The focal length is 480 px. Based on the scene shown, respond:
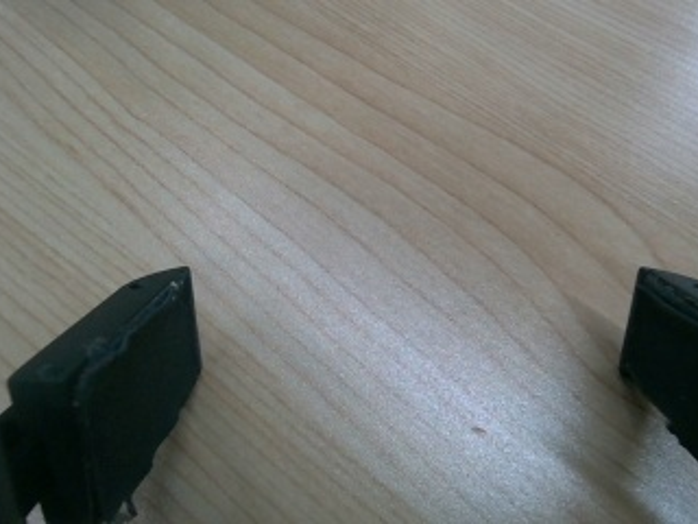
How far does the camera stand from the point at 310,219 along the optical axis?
0.382 ft

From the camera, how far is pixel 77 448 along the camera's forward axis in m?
0.057

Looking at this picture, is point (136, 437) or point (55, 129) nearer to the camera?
point (136, 437)

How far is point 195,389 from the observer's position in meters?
0.099

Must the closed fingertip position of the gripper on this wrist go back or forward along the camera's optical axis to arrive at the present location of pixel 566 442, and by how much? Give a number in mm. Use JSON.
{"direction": "back", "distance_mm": 21}

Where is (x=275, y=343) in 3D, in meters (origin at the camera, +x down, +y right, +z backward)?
(0.017, -0.016, -0.102)

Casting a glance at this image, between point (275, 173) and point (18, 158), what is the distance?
0.229 ft

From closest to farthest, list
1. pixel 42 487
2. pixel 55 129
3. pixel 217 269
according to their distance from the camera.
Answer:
pixel 42 487
pixel 217 269
pixel 55 129

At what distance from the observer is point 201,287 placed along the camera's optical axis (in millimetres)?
109

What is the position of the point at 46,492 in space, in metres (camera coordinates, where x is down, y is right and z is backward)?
(0.027, -0.035, -0.057)

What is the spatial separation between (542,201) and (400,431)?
0.215ft

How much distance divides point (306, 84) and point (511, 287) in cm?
8.2

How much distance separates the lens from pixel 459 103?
0.434 feet

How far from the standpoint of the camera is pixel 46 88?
14.1 centimetres

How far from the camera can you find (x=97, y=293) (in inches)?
4.31

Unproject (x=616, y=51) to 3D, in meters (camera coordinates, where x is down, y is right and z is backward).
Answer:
(-0.064, 0.081, -0.140)

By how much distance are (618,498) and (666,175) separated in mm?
80

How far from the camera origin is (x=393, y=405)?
0.095 m

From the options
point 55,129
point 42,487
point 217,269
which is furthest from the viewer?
point 55,129

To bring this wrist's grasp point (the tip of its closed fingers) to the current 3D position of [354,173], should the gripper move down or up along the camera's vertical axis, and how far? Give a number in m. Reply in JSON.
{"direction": "up", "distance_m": 0.029}

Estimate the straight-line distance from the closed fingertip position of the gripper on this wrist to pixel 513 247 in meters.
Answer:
0.027

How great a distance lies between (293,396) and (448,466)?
0.109 feet

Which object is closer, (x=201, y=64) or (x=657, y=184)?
(x=657, y=184)

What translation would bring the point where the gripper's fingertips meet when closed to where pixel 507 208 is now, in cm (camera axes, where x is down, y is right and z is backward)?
(-2.0, 2.6, -0.4)

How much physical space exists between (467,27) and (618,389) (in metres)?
0.114

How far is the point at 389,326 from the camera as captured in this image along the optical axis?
103 mm

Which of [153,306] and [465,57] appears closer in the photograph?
[153,306]
